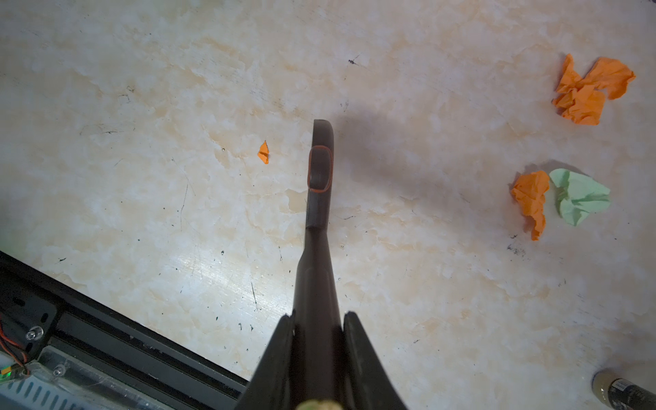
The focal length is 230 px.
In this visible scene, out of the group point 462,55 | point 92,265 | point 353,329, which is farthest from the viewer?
point 462,55

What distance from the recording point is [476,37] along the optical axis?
0.327 m

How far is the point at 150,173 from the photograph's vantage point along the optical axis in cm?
29.9

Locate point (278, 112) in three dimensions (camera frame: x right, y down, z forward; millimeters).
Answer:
(-53, -103, 309)

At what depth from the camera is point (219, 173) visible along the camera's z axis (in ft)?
0.990

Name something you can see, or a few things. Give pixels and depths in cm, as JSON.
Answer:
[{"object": "tiny orange scrap", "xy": [263, 152], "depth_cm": 30.6}]

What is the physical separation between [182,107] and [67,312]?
279mm

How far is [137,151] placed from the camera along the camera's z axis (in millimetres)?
300

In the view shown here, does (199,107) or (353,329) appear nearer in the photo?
(353,329)

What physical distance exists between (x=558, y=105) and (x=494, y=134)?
0.318ft

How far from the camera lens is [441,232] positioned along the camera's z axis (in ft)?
1.014

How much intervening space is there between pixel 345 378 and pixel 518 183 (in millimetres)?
367

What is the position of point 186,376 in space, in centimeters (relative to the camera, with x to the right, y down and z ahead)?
(-16.3, 21.0, 28.5)

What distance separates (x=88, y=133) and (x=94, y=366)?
0.895ft

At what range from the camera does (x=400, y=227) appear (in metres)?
0.307

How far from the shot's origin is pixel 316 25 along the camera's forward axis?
0.318 meters

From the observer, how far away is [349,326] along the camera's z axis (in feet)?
0.248
